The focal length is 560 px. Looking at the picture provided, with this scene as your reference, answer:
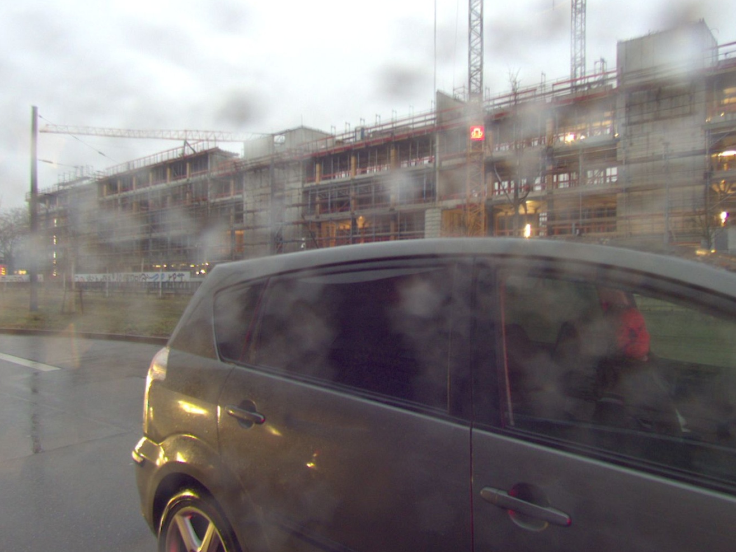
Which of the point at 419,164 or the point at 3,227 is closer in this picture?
the point at 3,227

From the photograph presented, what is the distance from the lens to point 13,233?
30.3 meters

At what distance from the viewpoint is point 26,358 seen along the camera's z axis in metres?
10.1

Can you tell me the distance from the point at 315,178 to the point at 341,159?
4.97 m

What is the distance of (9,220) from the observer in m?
29.7

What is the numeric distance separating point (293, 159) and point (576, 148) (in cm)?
3215

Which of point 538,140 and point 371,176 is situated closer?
point 538,140

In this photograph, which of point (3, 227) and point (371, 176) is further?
point (371, 176)

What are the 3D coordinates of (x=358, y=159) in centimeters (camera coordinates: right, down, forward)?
(-115, -1296, 6355)

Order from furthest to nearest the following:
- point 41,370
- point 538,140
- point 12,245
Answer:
1. point 12,245
2. point 538,140
3. point 41,370

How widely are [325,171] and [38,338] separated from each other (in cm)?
5684

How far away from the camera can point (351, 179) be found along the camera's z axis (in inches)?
2383

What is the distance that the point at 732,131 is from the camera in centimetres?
3695

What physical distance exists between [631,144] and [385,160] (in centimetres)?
2766

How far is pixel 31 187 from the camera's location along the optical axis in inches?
1039

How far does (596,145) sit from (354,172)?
2519 cm

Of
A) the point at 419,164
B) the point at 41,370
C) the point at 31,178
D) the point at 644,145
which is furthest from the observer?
the point at 419,164

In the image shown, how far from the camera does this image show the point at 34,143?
2663cm

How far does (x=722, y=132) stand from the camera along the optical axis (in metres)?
37.3

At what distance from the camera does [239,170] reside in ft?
240

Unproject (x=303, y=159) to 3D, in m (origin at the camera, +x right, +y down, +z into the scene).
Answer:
(-7.49, -13.19, 64.43)

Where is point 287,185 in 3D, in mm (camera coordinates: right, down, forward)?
(-9702, -10655, 66860)

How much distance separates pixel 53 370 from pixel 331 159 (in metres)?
55.7
